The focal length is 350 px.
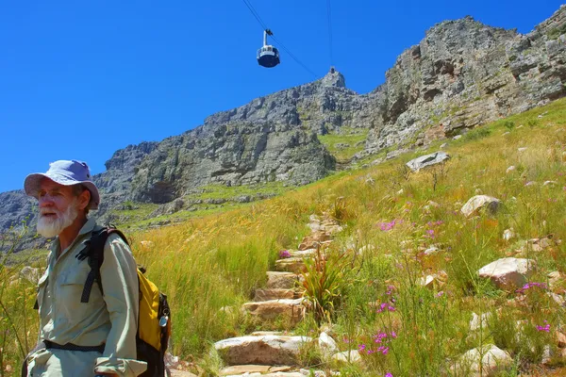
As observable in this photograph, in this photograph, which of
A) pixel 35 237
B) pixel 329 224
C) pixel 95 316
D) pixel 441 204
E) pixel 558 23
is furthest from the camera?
pixel 558 23

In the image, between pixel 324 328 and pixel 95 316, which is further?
pixel 324 328

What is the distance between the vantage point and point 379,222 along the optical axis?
236 inches

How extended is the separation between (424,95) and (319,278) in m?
59.9

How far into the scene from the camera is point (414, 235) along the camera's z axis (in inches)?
199

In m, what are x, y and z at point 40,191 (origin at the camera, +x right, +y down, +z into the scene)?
(-1.62, 0.02, 2.33)

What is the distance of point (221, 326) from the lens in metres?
3.53

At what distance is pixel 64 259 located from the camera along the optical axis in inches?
85.0

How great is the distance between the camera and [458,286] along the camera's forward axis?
132 inches

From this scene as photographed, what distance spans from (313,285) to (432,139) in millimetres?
35364

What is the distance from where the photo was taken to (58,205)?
227cm

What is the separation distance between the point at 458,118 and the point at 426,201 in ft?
113

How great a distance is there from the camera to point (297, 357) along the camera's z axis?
2.97 metres

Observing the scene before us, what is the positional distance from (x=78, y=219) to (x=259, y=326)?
7.11ft

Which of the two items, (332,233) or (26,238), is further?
(332,233)

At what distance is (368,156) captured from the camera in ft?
190

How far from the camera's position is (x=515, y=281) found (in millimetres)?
2959

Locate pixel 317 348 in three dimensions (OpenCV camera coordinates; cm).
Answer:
(29, 135, 293)

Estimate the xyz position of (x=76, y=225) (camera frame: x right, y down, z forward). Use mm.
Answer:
(-1382, 250, 2336)

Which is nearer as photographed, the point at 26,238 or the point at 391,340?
the point at 391,340

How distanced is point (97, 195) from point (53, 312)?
804mm

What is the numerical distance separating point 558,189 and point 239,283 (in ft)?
16.4

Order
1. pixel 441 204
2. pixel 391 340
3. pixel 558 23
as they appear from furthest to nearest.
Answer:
pixel 558 23
pixel 441 204
pixel 391 340
